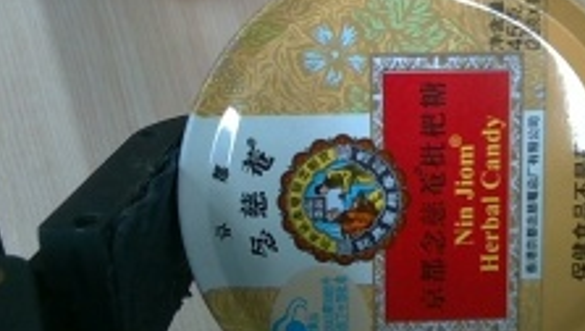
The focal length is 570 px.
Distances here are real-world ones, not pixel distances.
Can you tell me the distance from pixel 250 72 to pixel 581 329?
0.059 metres

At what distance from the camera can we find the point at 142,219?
7.7 cm

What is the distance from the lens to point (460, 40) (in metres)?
0.075

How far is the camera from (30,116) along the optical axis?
8.53 inches

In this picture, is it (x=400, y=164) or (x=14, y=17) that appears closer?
(x=400, y=164)

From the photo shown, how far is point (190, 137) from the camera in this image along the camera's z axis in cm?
8.2

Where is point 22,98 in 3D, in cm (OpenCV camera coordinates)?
(-9.7, -2.5, 21.7)

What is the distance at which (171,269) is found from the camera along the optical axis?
0.284 feet

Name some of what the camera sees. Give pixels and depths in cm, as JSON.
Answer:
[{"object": "round gold candy tin", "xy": [418, 185], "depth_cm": 7.8}]

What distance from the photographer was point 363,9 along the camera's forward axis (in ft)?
0.249

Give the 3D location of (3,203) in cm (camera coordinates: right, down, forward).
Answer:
(-10.0, 1.3, 21.5)

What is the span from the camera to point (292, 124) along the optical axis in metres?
0.079

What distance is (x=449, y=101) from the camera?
7.6 centimetres

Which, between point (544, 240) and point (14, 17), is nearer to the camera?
point (544, 240)

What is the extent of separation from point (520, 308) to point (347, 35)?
0.150 ft

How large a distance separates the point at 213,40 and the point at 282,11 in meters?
0.145

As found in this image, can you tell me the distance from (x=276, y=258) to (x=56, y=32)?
0.562 ft
